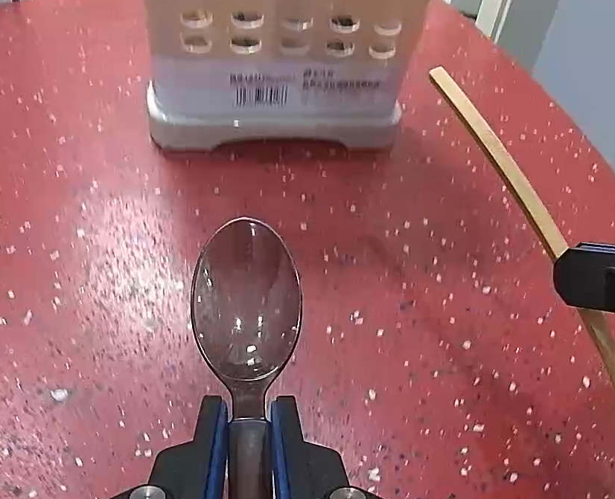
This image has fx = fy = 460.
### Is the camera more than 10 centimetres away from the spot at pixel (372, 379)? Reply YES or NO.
YES

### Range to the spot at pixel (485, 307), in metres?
Roughly 0.218 metres from the viewpoint.

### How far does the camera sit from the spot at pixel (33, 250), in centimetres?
Roughly 20.0 centimetres.

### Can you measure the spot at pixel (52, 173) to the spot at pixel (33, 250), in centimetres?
Roughly 6.1 centimetres.

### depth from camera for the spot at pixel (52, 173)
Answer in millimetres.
About 238 millimetres from the camera.

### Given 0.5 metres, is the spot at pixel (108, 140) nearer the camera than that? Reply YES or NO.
YES

